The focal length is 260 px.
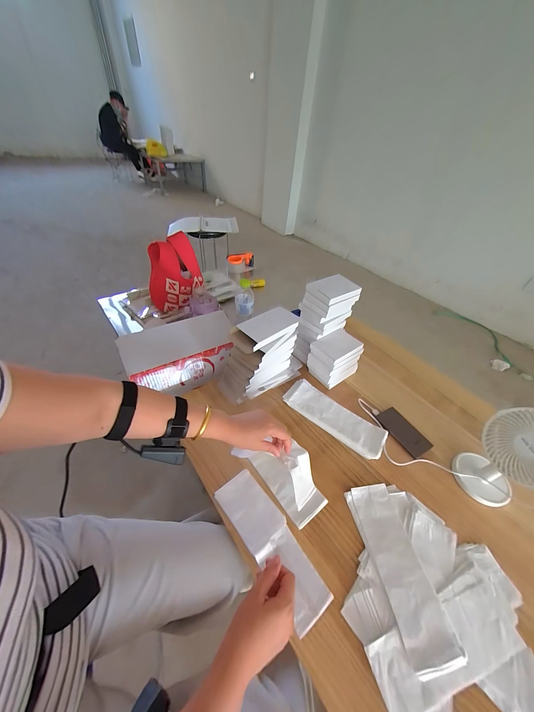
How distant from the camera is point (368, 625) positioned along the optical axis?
15.62 inches

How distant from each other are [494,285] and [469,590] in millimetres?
2129

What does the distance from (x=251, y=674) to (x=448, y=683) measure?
0.301 meters

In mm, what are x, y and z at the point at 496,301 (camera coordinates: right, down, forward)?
(1677, -401, 1870)

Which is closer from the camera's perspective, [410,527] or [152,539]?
[152,539]

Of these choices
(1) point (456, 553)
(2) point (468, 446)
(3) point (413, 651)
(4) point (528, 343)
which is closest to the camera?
(3) point (413, 651)

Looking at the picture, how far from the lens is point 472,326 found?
1.932 m

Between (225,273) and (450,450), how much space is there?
1.181 metres

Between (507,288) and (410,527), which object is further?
(507,288)

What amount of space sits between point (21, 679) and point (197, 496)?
0.846 meters

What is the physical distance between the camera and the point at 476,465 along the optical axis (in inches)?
23.34

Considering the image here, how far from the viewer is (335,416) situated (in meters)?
0.663

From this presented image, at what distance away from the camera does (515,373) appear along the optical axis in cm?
158.5

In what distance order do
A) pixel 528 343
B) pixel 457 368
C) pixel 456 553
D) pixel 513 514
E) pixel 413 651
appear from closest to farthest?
pixel 413 651
pixel 456 553
pixel 513 514
pixel 457 368
pixel 528 343

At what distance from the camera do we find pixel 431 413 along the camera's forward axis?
2.264 feet

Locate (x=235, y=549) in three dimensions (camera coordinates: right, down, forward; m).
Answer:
(-0.057, 0.343, 0.453)

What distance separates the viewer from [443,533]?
49.7 centimetres

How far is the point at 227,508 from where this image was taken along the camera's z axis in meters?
0.500

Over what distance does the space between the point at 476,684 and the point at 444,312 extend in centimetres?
219.2

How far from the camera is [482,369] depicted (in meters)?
1.586

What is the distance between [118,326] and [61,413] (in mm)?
1028

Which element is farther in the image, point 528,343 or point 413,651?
point 528,343

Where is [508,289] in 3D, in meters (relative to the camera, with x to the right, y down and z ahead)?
(1.691, -0.467, 1.789)
